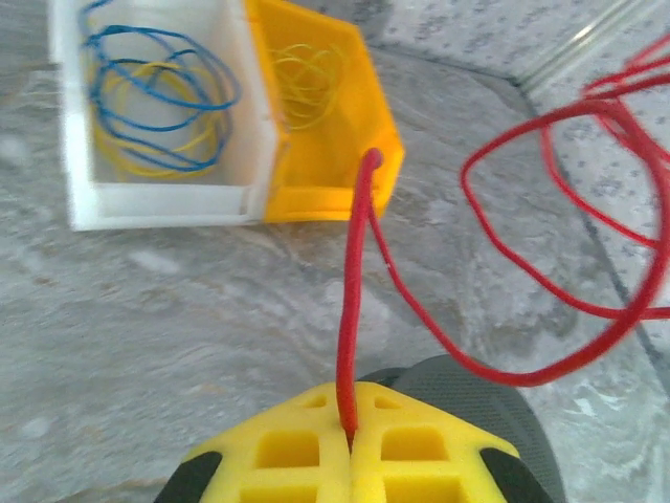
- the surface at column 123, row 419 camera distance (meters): 0.239
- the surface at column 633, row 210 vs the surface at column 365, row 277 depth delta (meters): 0.313
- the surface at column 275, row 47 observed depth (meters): 0.351
